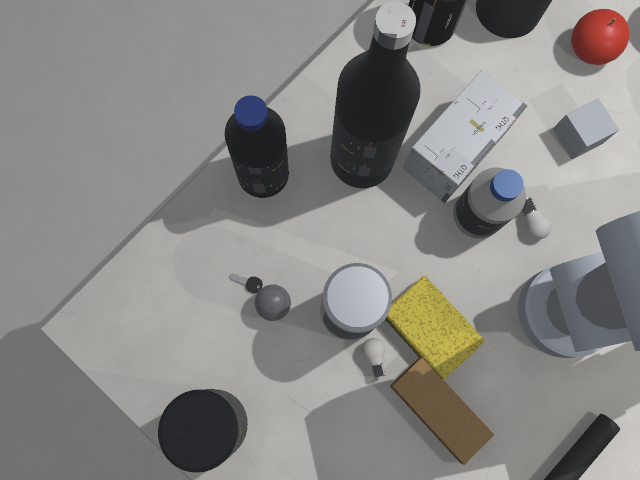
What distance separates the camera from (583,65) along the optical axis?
0.82 m

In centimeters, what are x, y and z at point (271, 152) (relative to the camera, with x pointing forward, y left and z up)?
(64.6, 4.7, 8.5)

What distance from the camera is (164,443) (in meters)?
0.60

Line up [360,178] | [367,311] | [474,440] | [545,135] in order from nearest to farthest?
[367,311]
[474,440]
[360,178]
[545,135]

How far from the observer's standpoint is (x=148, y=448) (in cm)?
130.8

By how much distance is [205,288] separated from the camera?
74.7 centimetres

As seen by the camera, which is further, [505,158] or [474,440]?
[505,158]

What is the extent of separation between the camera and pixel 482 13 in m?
0.81

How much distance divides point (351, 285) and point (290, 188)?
0.19 m

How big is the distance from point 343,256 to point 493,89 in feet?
0.82

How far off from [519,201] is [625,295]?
26.0cm

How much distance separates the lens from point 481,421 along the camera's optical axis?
700 mm

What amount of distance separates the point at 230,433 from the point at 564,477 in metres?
0.35

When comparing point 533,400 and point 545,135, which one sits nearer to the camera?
point 533,400

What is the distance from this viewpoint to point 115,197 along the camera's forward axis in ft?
4.66

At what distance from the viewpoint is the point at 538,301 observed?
0.72 m

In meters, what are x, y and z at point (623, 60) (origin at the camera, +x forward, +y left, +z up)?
(0.819, -0.376, 0.222)
